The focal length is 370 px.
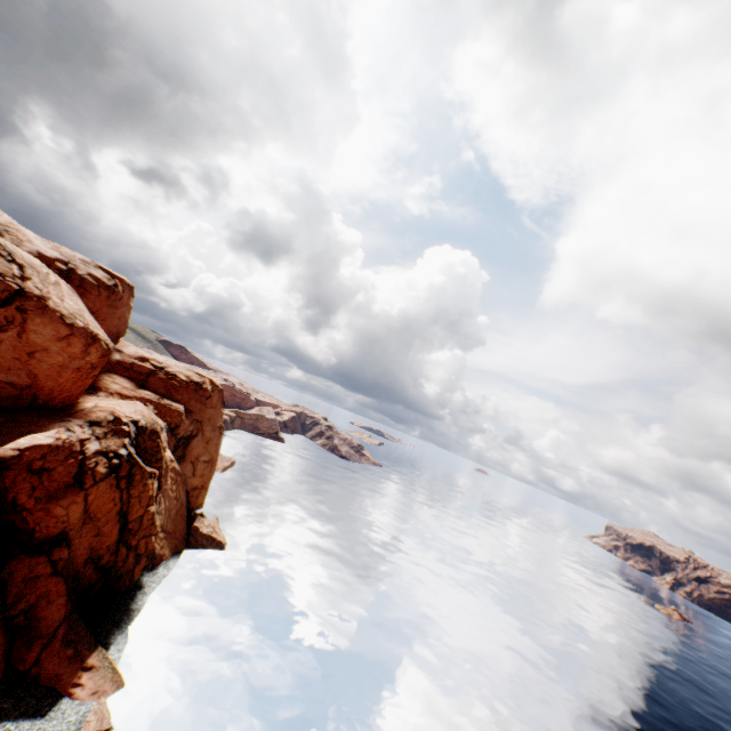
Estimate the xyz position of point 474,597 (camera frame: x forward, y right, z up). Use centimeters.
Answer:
(6419, 1916, -4082)

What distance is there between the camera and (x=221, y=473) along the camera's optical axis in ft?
251

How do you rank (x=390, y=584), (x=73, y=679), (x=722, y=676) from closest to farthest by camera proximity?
(x=73, y=679), (x=390, y=584), (x=722, y=676)

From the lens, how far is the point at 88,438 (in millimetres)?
30312

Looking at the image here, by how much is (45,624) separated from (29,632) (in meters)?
0.83

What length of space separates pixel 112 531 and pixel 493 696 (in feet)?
143

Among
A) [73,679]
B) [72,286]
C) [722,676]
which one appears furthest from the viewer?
[722,676]

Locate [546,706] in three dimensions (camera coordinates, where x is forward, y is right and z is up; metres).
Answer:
(42.50, 21.05, -39.64)

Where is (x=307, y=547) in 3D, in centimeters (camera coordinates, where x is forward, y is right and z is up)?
(5850, -923, -2916)

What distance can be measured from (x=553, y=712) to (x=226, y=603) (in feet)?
129

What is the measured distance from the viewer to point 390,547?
7219 centimetres

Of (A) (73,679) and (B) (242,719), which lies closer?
(A) (73,679)

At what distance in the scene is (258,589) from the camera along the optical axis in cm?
4303

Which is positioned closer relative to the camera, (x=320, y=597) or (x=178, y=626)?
(x=178, y=626)

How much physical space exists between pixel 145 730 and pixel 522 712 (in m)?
38.0

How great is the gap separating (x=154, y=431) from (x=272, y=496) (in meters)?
43.0

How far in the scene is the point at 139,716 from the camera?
24672mm

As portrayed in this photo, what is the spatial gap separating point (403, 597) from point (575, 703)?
23.4 m

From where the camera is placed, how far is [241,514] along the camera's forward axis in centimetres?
6103

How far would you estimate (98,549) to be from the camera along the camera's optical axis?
3091cm

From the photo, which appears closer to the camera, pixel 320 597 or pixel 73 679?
pixel 73 679

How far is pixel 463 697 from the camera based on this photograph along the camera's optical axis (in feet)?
127

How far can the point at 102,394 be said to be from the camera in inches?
1700
